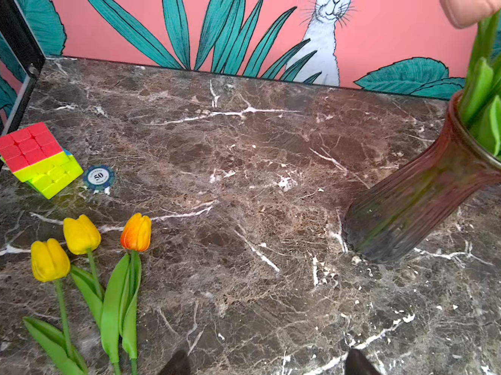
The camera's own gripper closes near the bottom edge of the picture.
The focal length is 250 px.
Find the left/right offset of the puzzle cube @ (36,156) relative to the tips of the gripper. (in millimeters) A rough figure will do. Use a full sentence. For the fingers to line up with the puzzle cube @ (36,156), the hand should shift 271mm left.
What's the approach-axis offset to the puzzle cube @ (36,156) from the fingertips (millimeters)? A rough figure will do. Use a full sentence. Depth-wise, along the approach, the puzzle cube @ (36,156) lies in front of the fingers by 236mm.
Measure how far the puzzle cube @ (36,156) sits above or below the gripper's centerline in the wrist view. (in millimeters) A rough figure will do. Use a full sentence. To bring the jaws onto the puzzle cube @ (36,156) vertically in the wrist view, the gripper should travel 15mm up.
